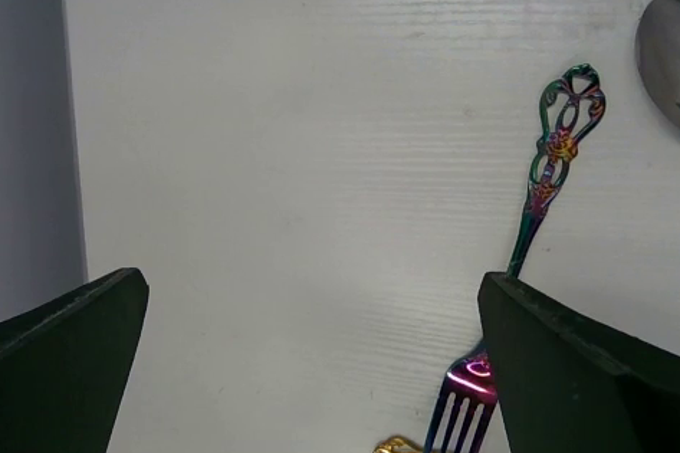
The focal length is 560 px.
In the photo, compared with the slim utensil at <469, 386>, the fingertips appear higher.
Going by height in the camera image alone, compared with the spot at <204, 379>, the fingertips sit higher.
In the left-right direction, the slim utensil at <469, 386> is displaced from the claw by 71 millimetres to the right.
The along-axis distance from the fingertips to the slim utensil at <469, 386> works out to 26 millimetres.
